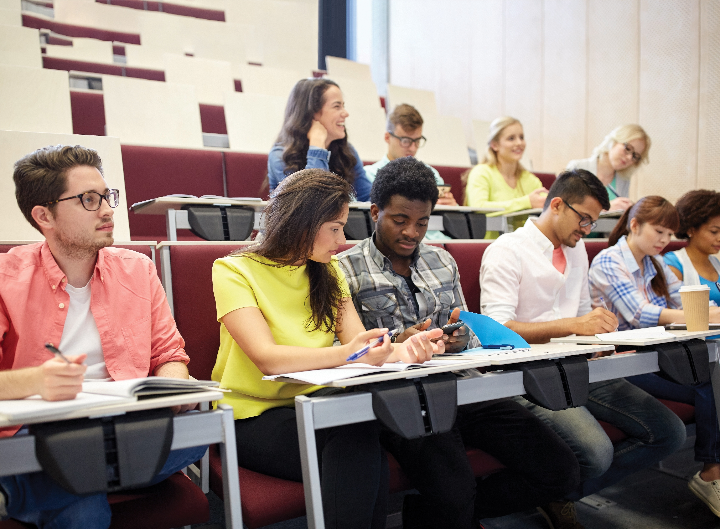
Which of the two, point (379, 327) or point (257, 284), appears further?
point (379, 327)

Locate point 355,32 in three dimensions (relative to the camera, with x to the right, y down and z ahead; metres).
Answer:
(-0.04, -2.01, 4.84)

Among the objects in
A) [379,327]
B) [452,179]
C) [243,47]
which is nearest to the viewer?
[379,327]

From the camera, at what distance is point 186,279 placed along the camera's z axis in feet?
3.71

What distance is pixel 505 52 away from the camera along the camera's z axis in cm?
371

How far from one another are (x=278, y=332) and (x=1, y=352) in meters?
0.43

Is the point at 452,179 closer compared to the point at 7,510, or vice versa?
the point at 7,510

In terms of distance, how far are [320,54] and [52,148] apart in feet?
13.3

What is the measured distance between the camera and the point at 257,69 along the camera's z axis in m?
3.16

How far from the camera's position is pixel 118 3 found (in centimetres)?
378

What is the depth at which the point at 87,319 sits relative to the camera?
0.93 m

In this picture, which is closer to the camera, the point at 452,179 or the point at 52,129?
the point at 52,129

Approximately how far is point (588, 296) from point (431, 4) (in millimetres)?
3530

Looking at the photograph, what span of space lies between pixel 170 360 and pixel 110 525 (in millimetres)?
297

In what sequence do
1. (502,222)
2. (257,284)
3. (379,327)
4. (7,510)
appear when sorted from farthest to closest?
(502,222)
(379,327)
(257,284)
(7,510)

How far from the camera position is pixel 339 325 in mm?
1104

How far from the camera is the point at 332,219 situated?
41.7 inches

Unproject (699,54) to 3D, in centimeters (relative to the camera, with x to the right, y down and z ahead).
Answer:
(153, -95, 252)

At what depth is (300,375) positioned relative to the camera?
787 millimetres

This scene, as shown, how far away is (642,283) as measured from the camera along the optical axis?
1.66 meters

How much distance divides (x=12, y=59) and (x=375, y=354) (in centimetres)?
263

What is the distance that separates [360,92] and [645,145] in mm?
1509

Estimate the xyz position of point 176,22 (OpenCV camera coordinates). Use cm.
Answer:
(-113, -149, 344)
